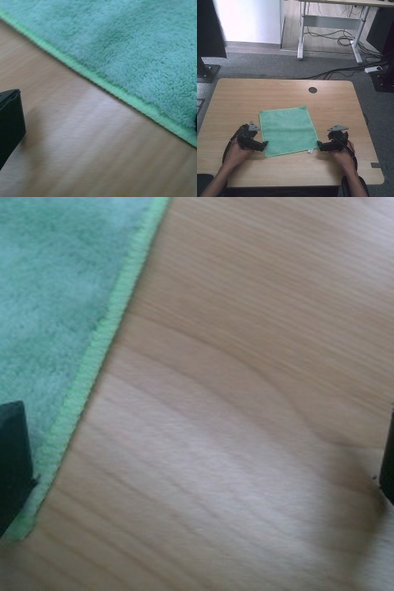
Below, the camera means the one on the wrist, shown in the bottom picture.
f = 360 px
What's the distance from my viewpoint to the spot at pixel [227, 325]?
4.7 in

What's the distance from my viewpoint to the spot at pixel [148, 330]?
4.6 in

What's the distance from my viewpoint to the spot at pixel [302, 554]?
3.7 in

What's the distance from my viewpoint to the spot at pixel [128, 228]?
5.3 in

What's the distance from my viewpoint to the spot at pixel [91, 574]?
3.4 in

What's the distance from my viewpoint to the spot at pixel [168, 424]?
4.1 in

